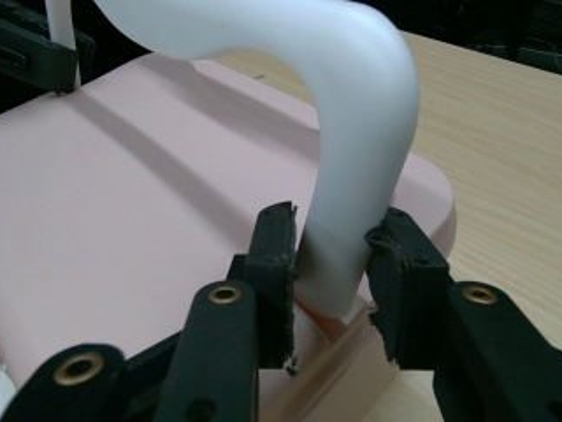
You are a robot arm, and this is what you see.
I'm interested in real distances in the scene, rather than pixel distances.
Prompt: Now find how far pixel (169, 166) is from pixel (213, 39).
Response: 3.9 inches.

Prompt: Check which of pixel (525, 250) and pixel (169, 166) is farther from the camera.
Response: Pixel (525, 250).

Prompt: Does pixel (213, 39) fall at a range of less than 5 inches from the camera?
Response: Yes.

